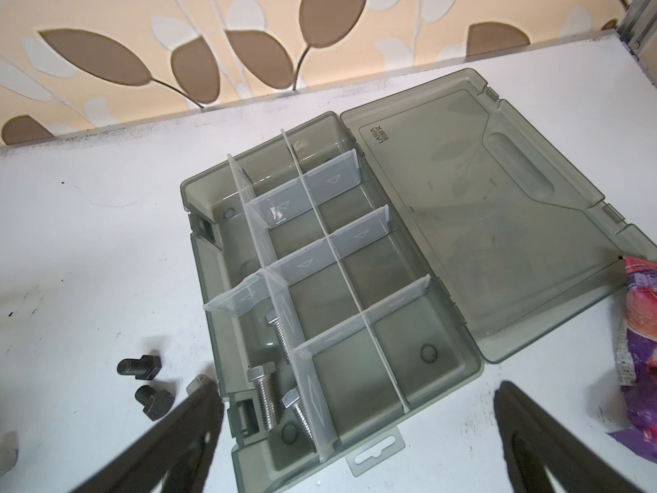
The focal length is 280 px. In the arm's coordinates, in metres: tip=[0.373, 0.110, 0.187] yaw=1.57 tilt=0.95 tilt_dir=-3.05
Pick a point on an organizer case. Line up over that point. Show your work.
Organizer case: pixel (423, 375)
Spot straight below the gripper: (380, 393)
Gap right in the picture ≈ 0.040 m
Gap up in the picture ≈ 0.014 m
Picture right, in the arm's axes = (cos(yaw), sin(yaw)) = (cos(1.57), sin(1.57)) = (0.001, 1.000)
Picture up, in the arm's axes = (-sin(yaw), cos(yaw)) = (-1.000, 0.001)
Move = gap right · picture right + gap up · picture up = 0.040 · (0.001, 1.000) + 0.014 · (-1.000, 0.001) = (-0.014, 0.040) m
Goal = tip + move = (0.373, 0.110) + (-0.014, 0.040) = (0.359, 0.150) m
Length of the move = √((-0.014)² + 0.040²) = 0.042 m
Lined up already (within 0.02 m)? 0.042 ≥ 0.02, so no
